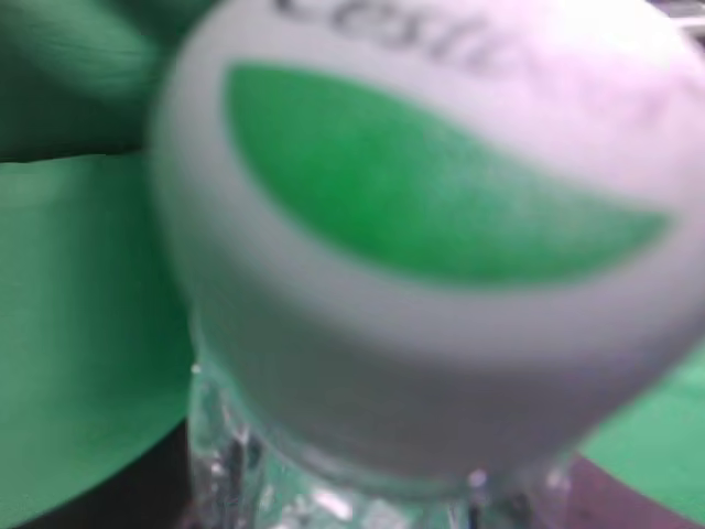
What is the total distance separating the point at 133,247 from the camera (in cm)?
51.1

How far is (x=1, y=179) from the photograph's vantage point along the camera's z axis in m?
0.539

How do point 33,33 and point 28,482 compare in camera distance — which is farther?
point 33,33

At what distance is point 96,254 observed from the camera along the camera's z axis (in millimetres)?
498

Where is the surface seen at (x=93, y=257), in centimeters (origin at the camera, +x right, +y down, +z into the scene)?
(-23.9, 0.7, 49.5)

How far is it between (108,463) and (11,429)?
0.245ft

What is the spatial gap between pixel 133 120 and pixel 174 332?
0.260 meters

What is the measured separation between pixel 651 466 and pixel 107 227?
50.6 centimetres

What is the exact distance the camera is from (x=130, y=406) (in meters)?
0.409

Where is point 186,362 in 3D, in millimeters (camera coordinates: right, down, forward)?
(-137, 91, 439)

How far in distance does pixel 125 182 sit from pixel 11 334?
0.631 ft

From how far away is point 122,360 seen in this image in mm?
433

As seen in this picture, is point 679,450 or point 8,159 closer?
point 679,450

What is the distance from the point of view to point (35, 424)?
390 mm

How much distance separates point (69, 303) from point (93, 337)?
41 mm

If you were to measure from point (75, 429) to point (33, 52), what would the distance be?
0.340m

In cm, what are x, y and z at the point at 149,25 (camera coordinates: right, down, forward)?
(-20.3, -21.9, 53.6)

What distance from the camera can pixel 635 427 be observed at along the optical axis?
0.432 m

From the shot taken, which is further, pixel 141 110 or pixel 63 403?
pixel 141 110

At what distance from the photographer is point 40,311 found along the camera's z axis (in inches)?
17.76

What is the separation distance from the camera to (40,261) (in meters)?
0.483
